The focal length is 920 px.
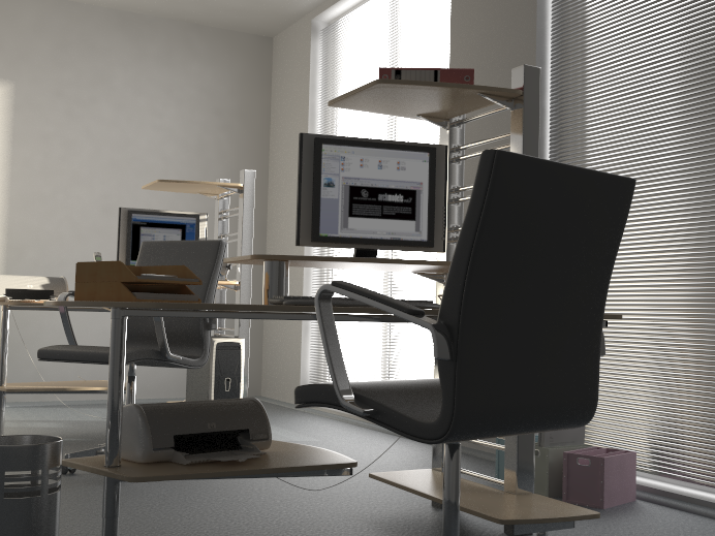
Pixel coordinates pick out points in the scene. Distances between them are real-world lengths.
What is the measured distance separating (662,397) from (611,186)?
6.20 feet

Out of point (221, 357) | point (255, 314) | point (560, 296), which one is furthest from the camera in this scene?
point (221, 357)

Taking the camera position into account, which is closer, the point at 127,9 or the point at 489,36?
the point at 489,36

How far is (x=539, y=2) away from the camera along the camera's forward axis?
442 centimetres

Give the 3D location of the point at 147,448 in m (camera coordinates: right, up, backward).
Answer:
(-0.58, -0.50, -2.58)

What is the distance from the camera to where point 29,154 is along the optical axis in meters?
6.81

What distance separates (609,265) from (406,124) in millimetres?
3740

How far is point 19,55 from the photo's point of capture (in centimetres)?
680

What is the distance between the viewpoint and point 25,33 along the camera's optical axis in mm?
6826

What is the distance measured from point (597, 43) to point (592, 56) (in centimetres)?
6

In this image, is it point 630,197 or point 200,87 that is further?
point 200,87

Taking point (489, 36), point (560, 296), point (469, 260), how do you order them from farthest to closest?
1. point (489, 36)
2. point (560, 296)
3. point (469, 260)

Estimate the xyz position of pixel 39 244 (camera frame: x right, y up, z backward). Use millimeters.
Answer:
(-2296, 173, -6821)

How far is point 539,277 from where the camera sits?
6.41 feet

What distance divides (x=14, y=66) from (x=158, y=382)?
2544 mm

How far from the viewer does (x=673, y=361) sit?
3.59 m

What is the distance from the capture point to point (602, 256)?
208 cm

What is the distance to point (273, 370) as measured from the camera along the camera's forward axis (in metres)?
7.31

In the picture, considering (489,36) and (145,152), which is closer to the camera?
(489,36)

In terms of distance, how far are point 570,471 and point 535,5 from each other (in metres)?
2.26

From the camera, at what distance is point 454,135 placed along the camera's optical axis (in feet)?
11.4

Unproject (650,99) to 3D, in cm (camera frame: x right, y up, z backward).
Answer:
(123, 71, -378)

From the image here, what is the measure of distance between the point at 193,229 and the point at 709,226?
3.21m
